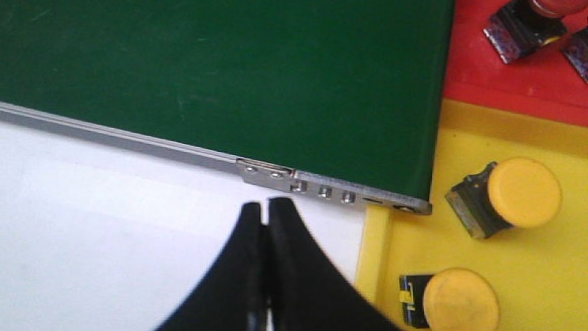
Prompt: Do you need to move left to be aligned with the long green conveyor belt @ [291, 55]? Reply YES or NO.
Response: NO

Prompt: the move, not forward, that aims the claw at the yellow tray @ [535, 269]? A rough figure will do.
Response: Right 17 cm, down 14 cm

Prompt: Along the tool's pointing axis, how far past the tip is the yellow tray @ [535, 269]? A rough figure will do.
Response: ~17 cm

Prompt: how much left or right till im lined up with the yellow button @ [524, 190]
A rough figure will do.
Response: Right 14 cm

Prompt: In the direction the gripper is pointing, how far off is the yellow button @ [524, 190]? A rough figure will do.
Response: ~14 cm

Prompt: What about the red tray @ [540, 86], within 20 cm of the jaw tips? Reply YES or NO.
Response: NO

Prompt: How far forward until the jaws are level with the long green conveyor belt @ [291, 55]? A rough figure will do.
Response: ~20 cm

